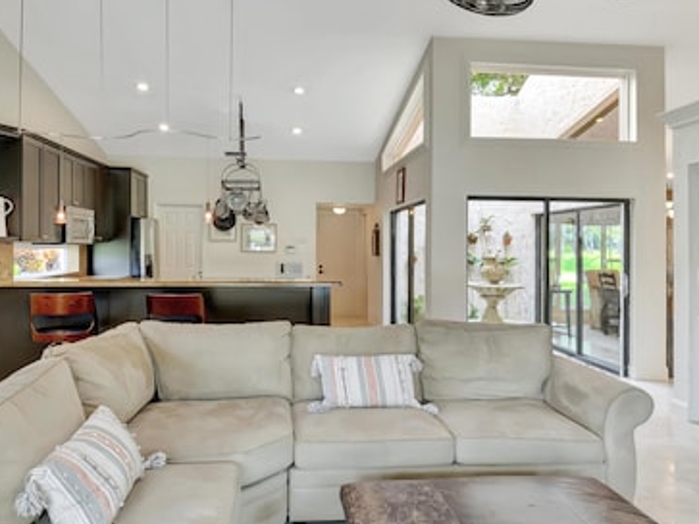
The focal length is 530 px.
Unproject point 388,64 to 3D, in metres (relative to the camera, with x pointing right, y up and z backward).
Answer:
(0.42, 2.19, -5.87)

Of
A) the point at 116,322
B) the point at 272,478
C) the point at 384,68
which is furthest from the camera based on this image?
the point at 384,68

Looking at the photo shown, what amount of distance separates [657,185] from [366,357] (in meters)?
4.04

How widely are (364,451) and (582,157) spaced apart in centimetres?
415

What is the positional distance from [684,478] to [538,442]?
1.32 m

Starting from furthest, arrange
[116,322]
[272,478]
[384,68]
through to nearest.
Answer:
[384,68] → [116,322] → [272,478]

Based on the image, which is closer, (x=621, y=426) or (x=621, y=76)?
(x=621, y=426)

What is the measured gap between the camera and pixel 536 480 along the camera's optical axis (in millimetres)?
2098

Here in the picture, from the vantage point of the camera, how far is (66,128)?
22.0 ft

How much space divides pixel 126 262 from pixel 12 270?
2.18m

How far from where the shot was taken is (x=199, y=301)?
4.46 m

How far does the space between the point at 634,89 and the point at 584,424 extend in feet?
13.3

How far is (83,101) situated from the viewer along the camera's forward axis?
655cm

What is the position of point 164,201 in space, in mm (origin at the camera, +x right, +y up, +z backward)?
(-2869, 948, -8212)

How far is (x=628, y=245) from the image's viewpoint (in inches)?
216

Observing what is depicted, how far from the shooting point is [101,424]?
6.44ft

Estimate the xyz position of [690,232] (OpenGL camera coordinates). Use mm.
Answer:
(2701, 242, -4282)

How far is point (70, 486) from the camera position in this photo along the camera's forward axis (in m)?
1.59

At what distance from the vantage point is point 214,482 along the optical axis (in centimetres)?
200

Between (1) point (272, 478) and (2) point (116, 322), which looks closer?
(1) point (272, 478)

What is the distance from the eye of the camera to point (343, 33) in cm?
527

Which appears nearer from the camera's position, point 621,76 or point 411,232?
point 621,76

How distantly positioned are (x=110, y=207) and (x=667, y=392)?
7125 mm
